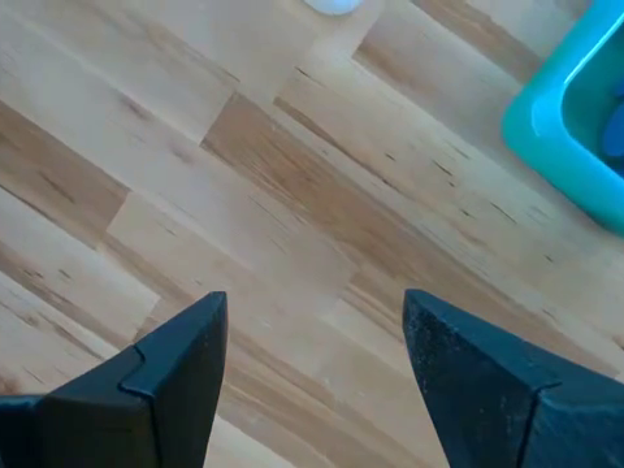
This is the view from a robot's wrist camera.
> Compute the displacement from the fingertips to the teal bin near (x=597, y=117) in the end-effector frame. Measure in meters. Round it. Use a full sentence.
The arm brings its fingertips to the teal bin near (x=597, y=117) by translating the gripper 0.17 m to the right, 0.03 m up and 0.16 m forward.
